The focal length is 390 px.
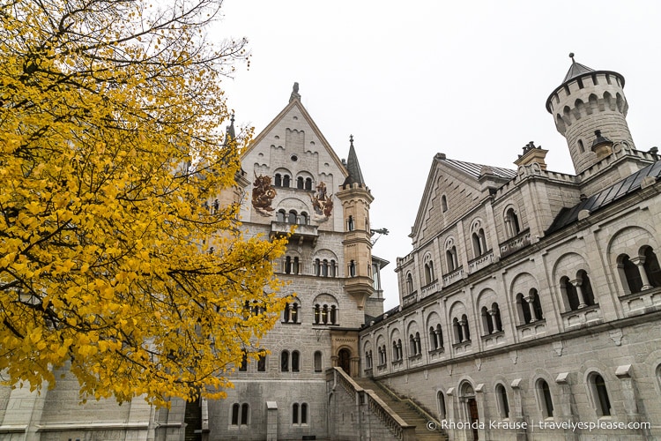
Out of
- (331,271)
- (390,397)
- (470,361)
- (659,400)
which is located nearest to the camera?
(659,400)

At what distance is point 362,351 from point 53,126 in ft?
106

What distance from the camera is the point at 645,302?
520 inches

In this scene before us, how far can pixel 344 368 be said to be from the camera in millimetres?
35656

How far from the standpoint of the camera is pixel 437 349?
80.5 feet

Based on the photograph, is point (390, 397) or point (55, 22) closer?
point (55, 22)

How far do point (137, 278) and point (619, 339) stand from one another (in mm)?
15513

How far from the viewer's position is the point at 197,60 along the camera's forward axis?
862 centimetres

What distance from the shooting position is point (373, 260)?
48.4 metres

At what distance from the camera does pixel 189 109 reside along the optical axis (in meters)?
8.55

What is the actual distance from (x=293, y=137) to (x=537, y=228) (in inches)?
1121

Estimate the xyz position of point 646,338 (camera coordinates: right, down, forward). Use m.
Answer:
(10.35, 3.86, 12.88)

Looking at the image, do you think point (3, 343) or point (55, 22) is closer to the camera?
point (3, 343)

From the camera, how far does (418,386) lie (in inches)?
1020

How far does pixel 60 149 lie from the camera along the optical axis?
6.70 metres

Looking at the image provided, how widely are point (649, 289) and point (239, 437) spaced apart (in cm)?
2748

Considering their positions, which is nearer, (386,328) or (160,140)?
(160,140)

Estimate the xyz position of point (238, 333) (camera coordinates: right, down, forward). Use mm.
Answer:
(-1788, 2199, 7633)

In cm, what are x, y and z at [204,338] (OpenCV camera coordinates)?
(-267, 250, 834)

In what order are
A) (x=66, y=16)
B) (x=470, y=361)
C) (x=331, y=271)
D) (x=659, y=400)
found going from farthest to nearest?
(x=331, y=271)
(x=470, y=361)
(x=659, y=400)
(x=66, y=16)

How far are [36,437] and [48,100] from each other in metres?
14.2

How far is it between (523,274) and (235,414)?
2340 cm

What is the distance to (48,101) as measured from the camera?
666cm
